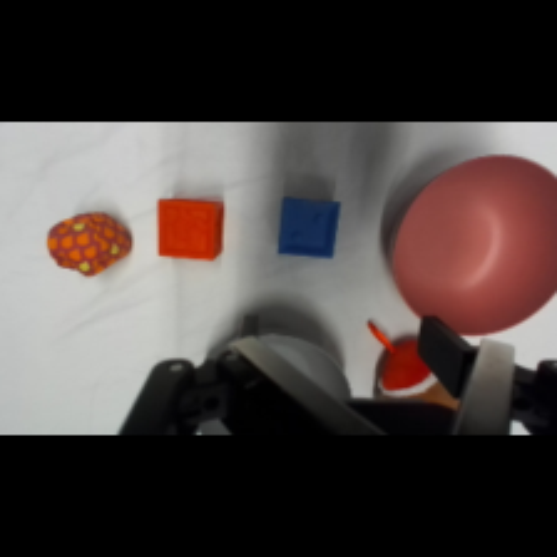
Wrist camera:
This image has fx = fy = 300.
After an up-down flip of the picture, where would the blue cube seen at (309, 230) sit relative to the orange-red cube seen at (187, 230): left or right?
Right
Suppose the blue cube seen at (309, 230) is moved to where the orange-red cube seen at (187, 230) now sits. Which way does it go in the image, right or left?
Left
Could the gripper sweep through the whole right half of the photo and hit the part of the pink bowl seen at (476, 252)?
Yes
